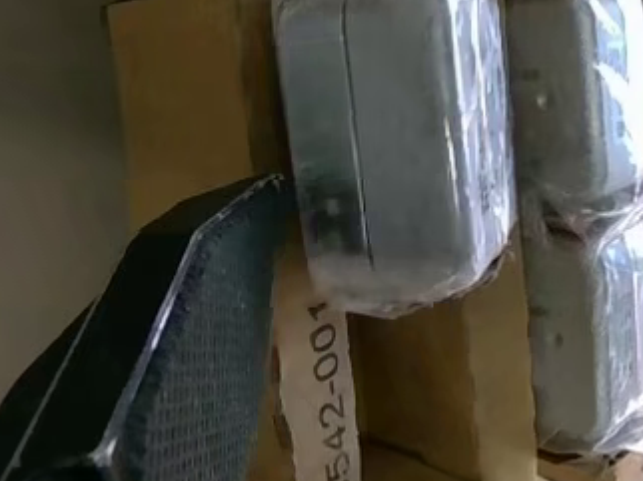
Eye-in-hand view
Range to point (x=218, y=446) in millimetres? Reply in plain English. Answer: Point (x=218, y=446) appears at a camera distance of 78 mm.
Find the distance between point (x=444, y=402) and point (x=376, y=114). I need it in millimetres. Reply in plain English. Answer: The actual distance between point (x=444, y=402) and point (x=376, y=114) is close to 69 mm.
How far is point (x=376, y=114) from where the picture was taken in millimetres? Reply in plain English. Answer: The photo places point (x=376, y=114) at a depth of 94 mm.
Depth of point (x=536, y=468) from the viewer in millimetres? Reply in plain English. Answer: Measured from the camera, point (x=536, y=468) is 152 mm away.
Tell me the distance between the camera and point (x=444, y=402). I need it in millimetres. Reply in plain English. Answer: The z-distance from the camera to point (x=444, y=402) is 145 mm.
